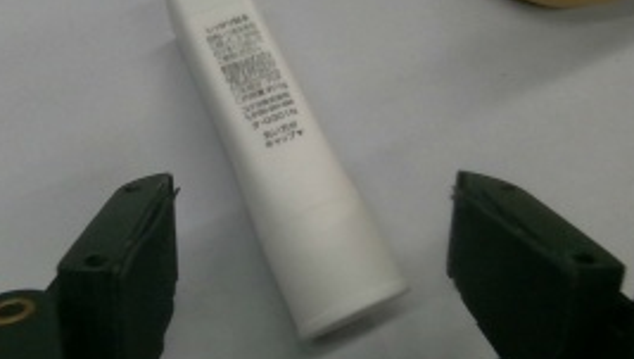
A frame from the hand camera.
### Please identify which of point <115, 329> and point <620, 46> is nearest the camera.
Point <115, 329>.

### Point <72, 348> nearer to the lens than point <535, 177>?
Yes.

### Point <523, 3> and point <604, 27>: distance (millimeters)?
24 mm.

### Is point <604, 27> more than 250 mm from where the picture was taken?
No.

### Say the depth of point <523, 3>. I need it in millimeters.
158 mm.

